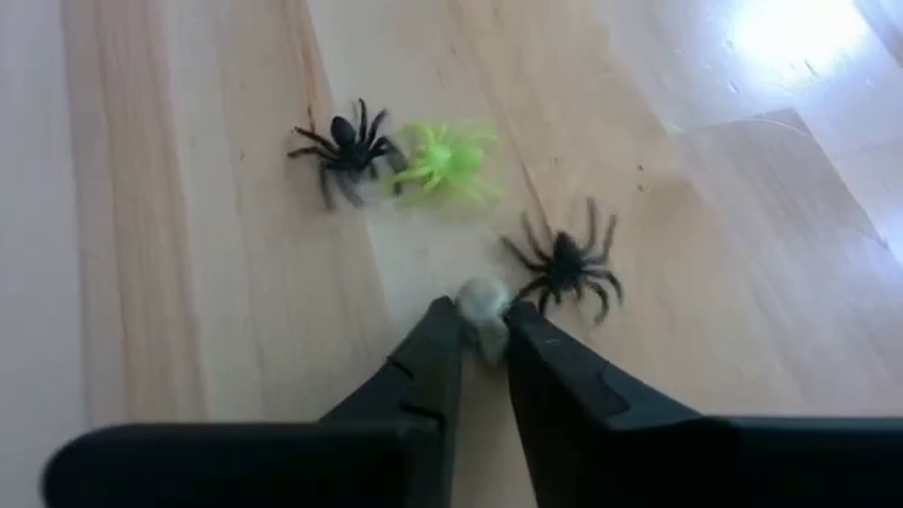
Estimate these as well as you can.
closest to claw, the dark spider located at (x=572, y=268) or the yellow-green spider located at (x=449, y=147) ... the dark spider
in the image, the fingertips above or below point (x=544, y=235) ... below
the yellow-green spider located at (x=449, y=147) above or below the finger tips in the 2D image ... above
